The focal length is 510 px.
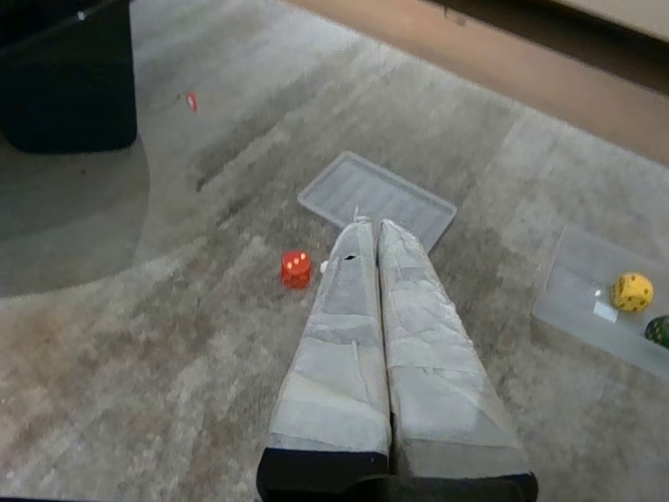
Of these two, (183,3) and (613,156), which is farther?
(183,3)

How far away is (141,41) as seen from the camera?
1281 mm

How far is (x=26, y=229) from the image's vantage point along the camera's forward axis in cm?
89.1

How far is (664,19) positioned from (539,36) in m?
0.313

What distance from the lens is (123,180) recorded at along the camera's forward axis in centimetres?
98.4

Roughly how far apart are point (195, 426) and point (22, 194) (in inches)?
22.71

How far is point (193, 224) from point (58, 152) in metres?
0.337

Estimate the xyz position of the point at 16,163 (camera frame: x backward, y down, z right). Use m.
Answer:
(-0.988, -0.174, -0.632)

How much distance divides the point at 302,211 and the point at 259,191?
9.7 cm

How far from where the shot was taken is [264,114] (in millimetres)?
1152

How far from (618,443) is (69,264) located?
931 millimetres

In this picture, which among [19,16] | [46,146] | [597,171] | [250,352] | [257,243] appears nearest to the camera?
[19,16]

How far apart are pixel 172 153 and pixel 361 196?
1.316ft

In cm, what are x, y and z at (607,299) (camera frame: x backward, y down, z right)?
(-92.3, 8.8, 49.7)

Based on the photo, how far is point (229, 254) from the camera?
900 millimetres

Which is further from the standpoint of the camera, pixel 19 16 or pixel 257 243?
pixel 257 243

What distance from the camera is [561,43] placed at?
1492 millimetres

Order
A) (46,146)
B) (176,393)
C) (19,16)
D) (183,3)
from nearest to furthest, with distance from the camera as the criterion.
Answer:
(19,16) → (176,393) → (46,146) → (183,3)

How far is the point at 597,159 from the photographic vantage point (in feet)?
3.832

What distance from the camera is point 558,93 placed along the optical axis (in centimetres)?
133.0

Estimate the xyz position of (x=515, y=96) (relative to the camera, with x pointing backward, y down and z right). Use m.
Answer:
(-1.301, -0.392, 0.459)

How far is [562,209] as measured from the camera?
1.055 metres

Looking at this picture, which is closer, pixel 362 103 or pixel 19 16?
pixel 19 16
